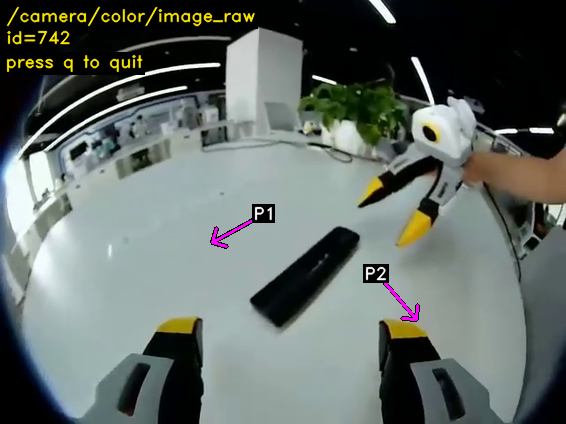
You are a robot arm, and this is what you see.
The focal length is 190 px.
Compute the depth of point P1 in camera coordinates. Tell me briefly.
Close to 9.4 inches.
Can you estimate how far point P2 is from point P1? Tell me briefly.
Close to 10.3 inches.
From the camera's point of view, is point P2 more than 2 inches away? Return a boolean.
true
